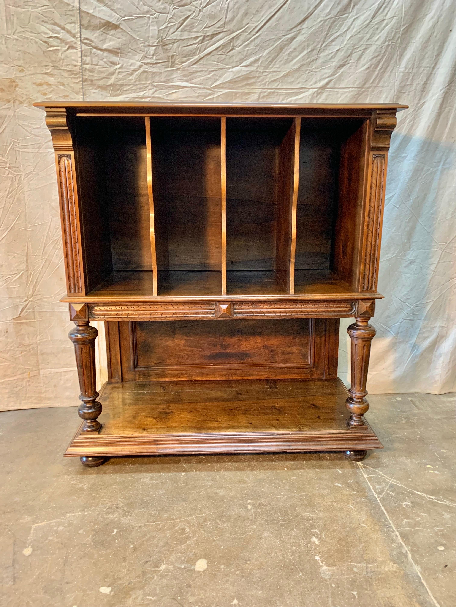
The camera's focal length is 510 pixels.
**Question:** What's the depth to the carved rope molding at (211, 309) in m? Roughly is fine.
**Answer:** 1.7 m.

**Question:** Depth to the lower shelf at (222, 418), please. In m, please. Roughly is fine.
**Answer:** Depth: 1.9 m.

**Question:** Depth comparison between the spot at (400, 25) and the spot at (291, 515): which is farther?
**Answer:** That's the spot at (400, 25).

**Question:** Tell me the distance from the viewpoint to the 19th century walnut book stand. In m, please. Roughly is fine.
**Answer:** I'd say 2.0 m.

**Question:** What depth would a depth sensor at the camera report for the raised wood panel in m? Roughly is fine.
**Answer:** Approximately 2.1 m.

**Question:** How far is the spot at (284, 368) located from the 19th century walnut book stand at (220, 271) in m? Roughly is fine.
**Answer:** Around 0.5 m.

